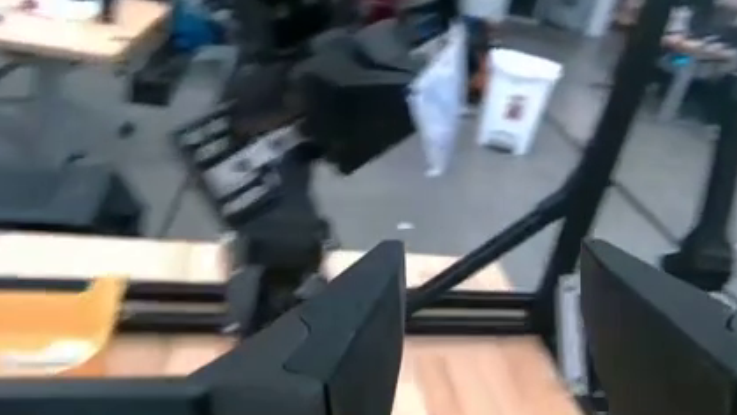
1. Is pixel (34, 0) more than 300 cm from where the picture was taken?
No
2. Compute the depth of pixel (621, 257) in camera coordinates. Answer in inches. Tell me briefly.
The estimated depth of pixel (621, 257) from the camera is 3.6 in.
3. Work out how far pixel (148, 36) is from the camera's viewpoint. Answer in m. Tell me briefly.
The estimated depth of pixel (148, 36) from the camera is 1.959 m.
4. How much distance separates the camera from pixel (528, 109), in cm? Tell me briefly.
The estimated depth of pixel (528, 109) from the camera is 349.7 cm.
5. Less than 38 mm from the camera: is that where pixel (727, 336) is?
No
